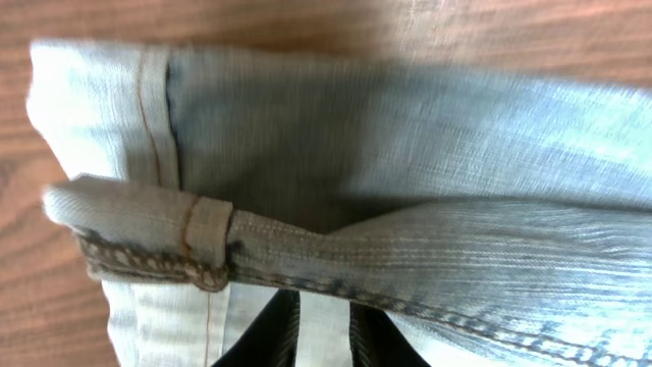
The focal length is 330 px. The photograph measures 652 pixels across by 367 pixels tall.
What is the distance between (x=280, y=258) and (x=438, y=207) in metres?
0.055

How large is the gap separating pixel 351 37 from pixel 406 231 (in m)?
0.063

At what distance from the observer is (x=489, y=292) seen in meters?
0.113

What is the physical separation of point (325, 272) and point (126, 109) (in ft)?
0.268

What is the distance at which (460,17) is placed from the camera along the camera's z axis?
0.091 meters

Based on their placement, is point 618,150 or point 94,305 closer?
point 618,150

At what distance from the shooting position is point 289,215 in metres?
0.118

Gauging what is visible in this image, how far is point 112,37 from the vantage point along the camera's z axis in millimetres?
99

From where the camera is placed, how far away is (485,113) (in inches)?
3.95

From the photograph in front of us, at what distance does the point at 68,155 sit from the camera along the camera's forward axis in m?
0.112

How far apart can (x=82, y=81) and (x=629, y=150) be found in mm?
171

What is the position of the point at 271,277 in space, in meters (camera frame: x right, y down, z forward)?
(-0.018, 0.029, 0.103)

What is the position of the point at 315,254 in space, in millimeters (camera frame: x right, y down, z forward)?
(-4, 22, 104)

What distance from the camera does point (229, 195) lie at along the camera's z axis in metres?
0.116

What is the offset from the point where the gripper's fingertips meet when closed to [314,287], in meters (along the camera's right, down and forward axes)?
(-0.003, -0.001, 0.010)

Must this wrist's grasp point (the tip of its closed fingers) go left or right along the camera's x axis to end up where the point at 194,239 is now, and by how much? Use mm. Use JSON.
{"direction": "left", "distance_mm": 39}

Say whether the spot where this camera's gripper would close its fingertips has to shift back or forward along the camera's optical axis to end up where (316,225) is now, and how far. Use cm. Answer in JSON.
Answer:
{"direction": "forward", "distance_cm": 2.4}

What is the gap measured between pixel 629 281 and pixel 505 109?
0.078 metres

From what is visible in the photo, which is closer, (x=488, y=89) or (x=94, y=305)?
(x=488, y=89)

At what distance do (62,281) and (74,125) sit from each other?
7.1 centimetres

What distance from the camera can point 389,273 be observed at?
0.354 ft

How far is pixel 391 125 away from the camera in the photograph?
104 mm

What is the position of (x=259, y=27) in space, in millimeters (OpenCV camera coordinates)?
(-20, -46, 95)

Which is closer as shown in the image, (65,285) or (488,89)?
(488,89)

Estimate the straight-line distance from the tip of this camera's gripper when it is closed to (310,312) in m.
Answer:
0.034
